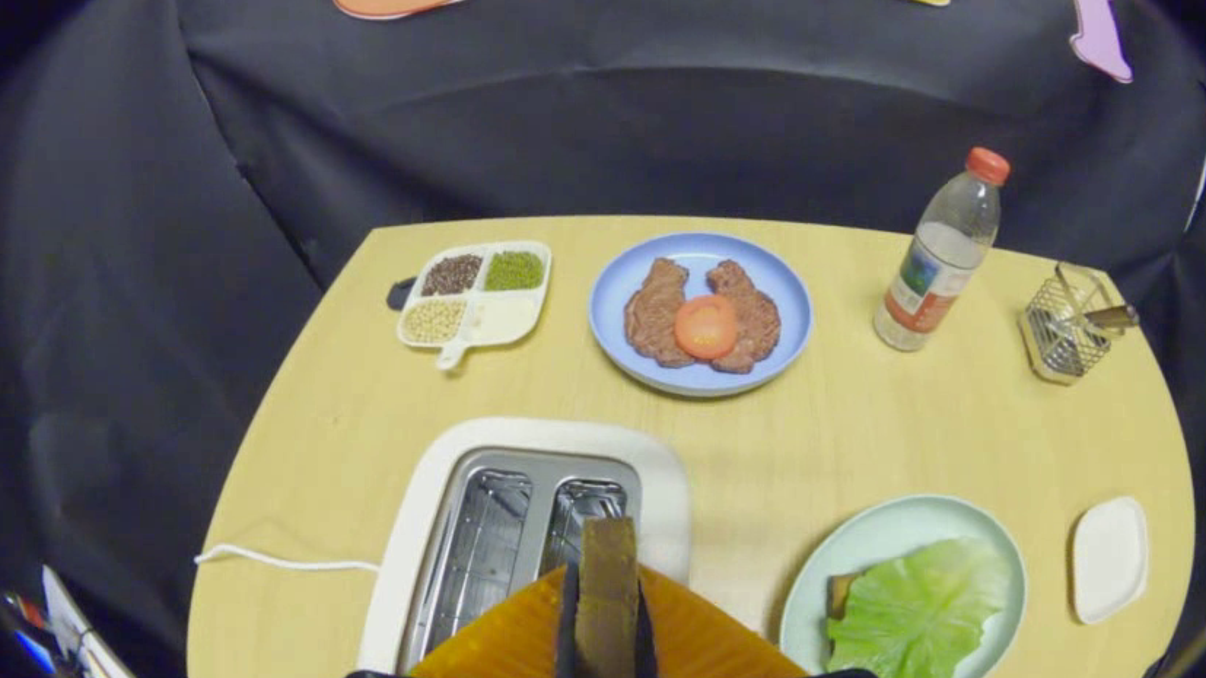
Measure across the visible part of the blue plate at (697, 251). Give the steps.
Real size: about 21.0 cm
Edge pixels: (589, 314), (811, 314)
Apparent size = 811 - 589 = 222 px
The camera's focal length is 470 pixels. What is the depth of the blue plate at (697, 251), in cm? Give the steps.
Distance = focal length * real size / apparent size = 470 * 21.0 / 222 = 44.5 cm
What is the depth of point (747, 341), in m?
0.396
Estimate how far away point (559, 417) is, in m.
0.391
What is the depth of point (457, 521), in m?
0.177
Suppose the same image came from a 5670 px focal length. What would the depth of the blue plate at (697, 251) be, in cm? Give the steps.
Distance = focal length * real size / apparent size = 5670 * 21.0 / 222 = 536.4 cm
